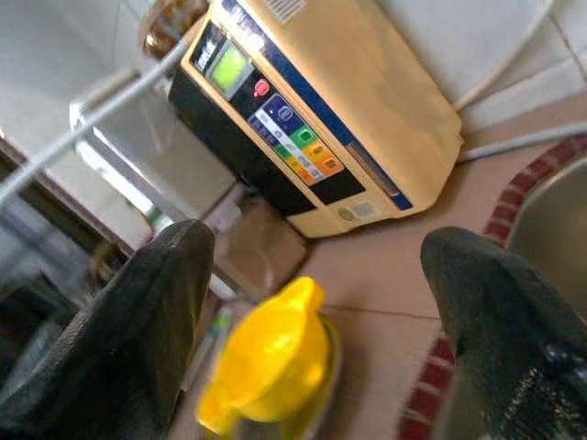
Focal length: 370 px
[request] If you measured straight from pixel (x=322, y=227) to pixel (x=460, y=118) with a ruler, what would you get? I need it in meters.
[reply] 0.208 meters
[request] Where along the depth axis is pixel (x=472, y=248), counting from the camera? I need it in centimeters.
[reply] 8.1 centimeters
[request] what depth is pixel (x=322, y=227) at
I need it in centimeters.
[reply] 46.7 centimeters
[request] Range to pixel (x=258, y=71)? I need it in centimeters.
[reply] 33.3 centimeters
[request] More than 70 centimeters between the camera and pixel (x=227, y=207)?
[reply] no
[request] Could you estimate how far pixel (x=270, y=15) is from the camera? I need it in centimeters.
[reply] 29.0 centimeters
